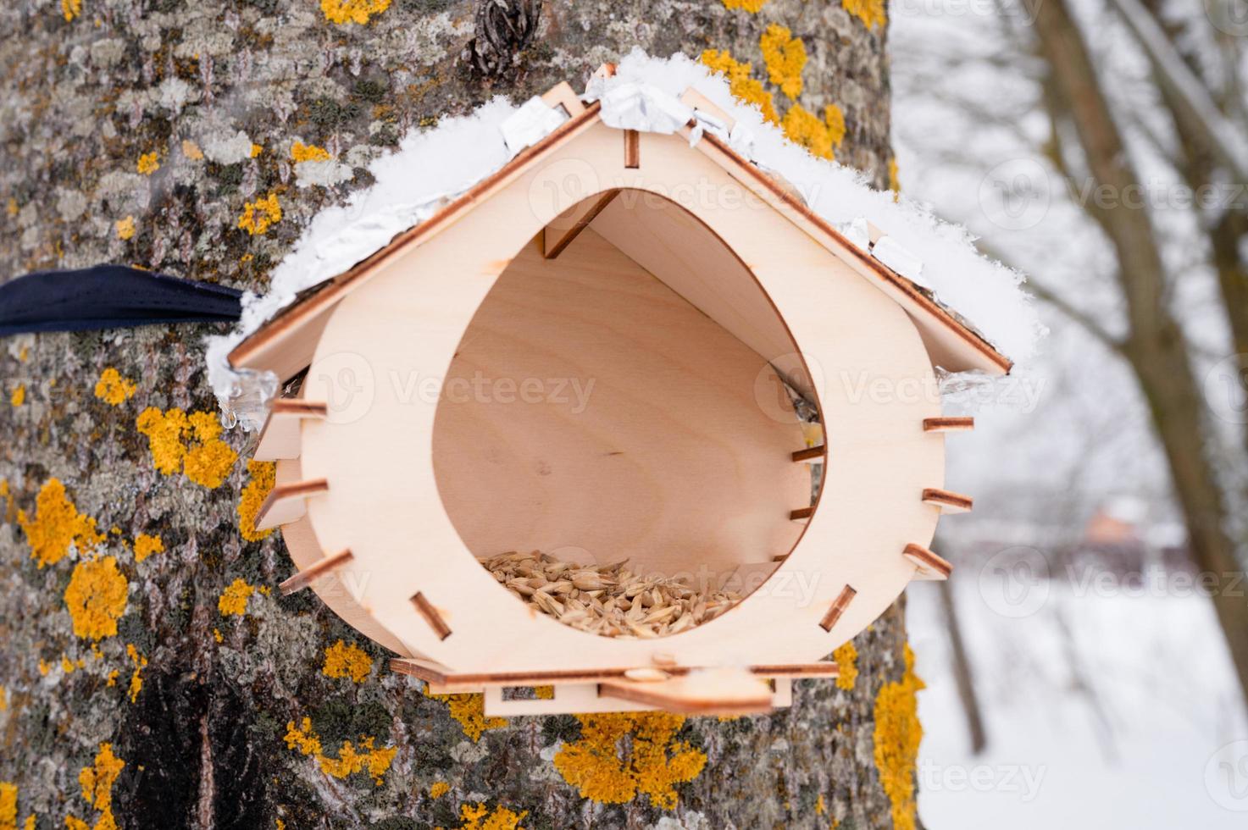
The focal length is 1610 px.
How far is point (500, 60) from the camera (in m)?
0.49
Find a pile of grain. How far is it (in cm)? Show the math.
Position in the image: (608, 595)
Endpoints: (485, 568), (735, 603)
Span in pixels = √((735 - 485)² + (603 - 568)²) = 252 px
Physical span ≈ 7.1 cm
Depth = focal length · physical span / span in pixels = 1610 · 7.1 / 252 = 45.4 cm
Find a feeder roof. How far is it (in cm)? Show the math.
Position in the image: (722, 147)
Endpoints: (310, 229), (1015, 273)
Span in pixels = √((1015 - 310)² + (273 - 229)²) = 706 px
Physical span ≈ 17.8 cm
Depth = focal length · physical span / span in pixels = 1610 · 17.8 / 706 = 40.6 cm
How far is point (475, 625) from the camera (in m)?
0.39
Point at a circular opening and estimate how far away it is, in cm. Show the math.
Position in the image: (624, 423)
Endpoints: (620, 195), (632, 633)
Span in pixels = √((632 - 620)² + (633 - 195)²) = 438 px
Physical span ≈ 13.9 cm
Depth = focal length · physical span / span in pixels = 1610 · 13.9 / 438 = 51.1 cm
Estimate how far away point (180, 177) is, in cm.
49.2
